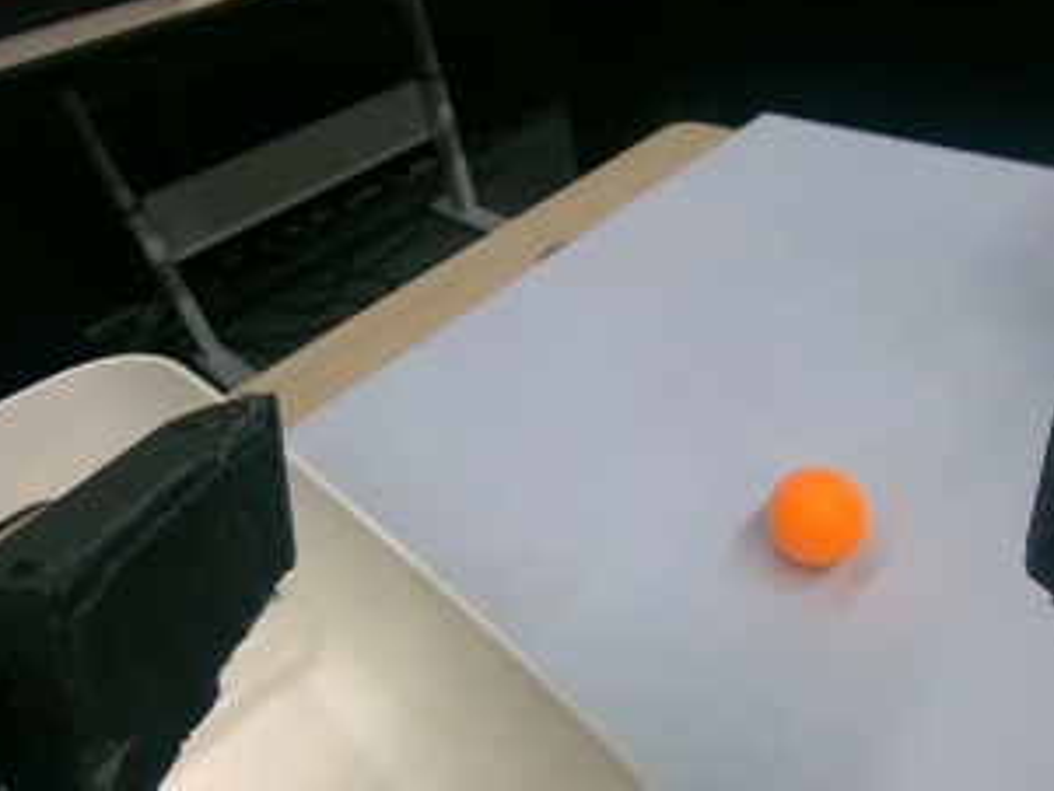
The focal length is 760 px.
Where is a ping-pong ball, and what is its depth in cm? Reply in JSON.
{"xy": [817, 502], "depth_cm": 30.8}
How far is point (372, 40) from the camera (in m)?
1.981
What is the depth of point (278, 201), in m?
1.916
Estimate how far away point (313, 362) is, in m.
0.543
